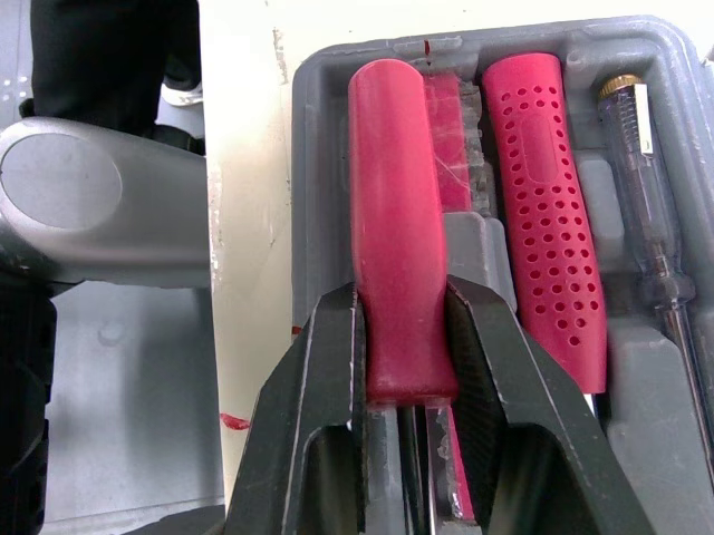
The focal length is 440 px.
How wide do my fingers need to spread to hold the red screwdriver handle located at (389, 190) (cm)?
2.0cm
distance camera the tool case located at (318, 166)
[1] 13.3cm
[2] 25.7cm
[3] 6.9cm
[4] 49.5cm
[1] 13.3cm
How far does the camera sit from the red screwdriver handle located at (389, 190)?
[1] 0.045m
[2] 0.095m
[2] 0.095m
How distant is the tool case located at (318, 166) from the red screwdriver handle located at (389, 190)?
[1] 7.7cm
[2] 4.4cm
[2] 4.4cm
